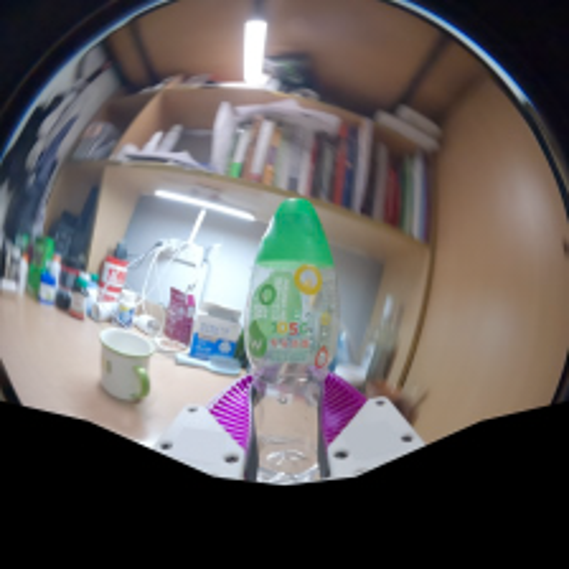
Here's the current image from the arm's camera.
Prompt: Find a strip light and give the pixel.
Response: column 204, row 201

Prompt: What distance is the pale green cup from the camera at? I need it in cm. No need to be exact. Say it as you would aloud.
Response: twenty-three centimetres

